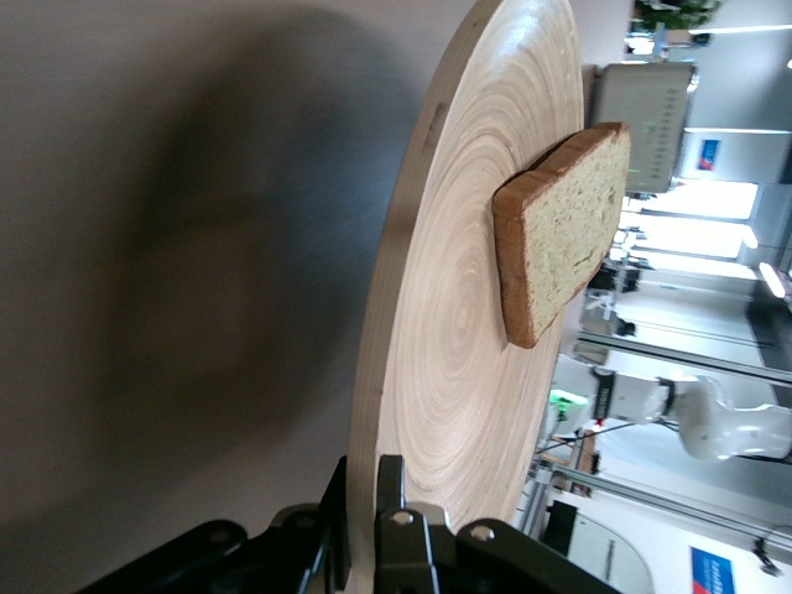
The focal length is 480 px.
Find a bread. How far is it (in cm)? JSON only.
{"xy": [563, 229], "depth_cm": 26.2}
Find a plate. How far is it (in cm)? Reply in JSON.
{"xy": [458, 322], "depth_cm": 21.8}
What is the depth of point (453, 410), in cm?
23.0
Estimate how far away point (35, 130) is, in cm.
10.8
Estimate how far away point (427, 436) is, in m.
0.21
